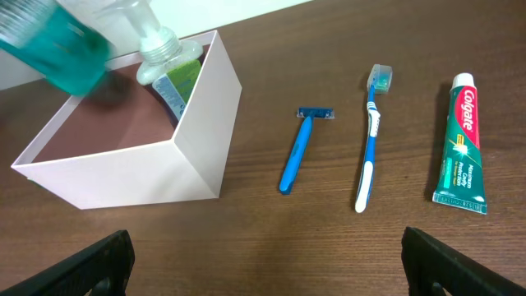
The gripper must shift which way to line up with the toothpaste tube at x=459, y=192, left or right?
right
How far forward is the toothpaste tube, measured from the fingertips along where the gripper points, in centimetres?
9.9 centimetres
